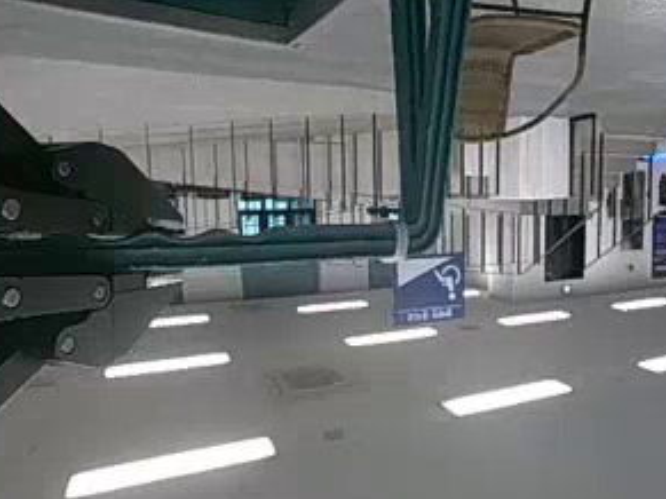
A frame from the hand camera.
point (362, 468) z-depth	3.217 meters
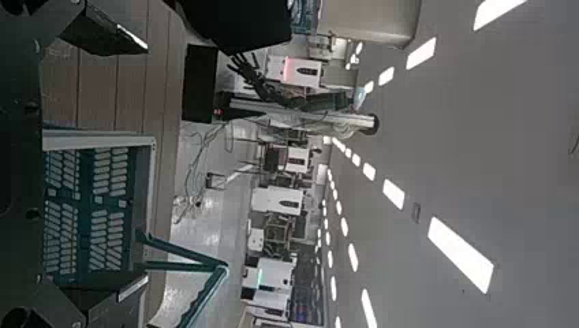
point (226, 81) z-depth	2.417 meters
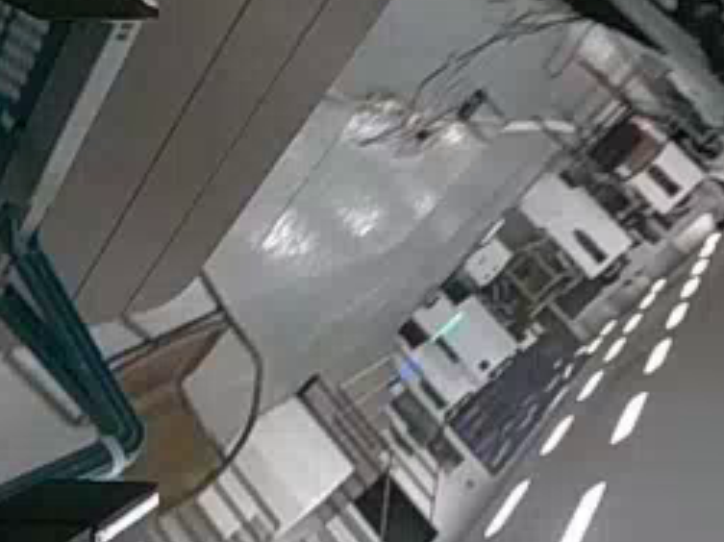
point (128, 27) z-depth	0.256 meters
